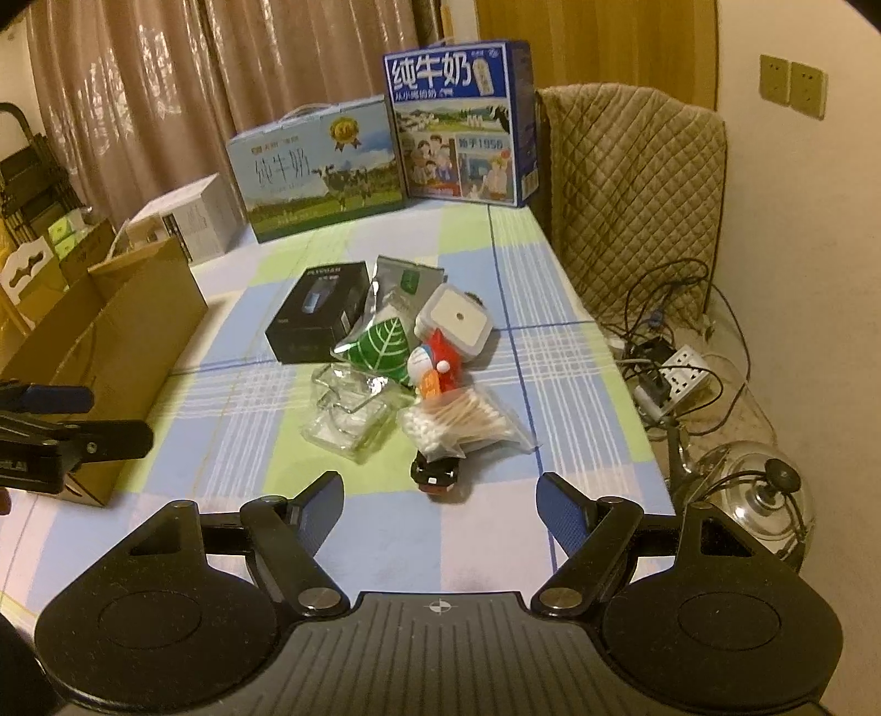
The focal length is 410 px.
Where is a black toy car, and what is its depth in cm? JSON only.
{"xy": [435, 475], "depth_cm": 27.8}
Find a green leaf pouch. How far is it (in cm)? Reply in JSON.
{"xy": [383, 350], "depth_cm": 37.3}
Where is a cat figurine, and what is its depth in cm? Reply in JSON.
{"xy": [435, 367], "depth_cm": 33.4}
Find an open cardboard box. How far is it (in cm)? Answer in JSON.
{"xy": [110, 353], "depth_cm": 33.6}
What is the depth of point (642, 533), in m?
0.079
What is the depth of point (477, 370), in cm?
38.0
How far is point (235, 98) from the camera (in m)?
1.130
